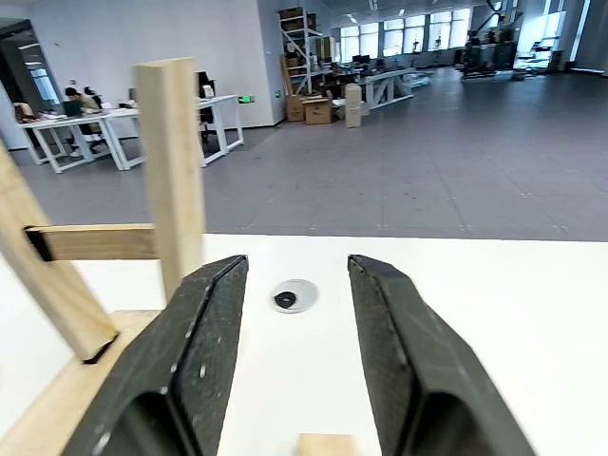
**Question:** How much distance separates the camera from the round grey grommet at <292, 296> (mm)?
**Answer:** 302mm

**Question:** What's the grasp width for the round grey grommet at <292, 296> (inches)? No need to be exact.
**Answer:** 2in

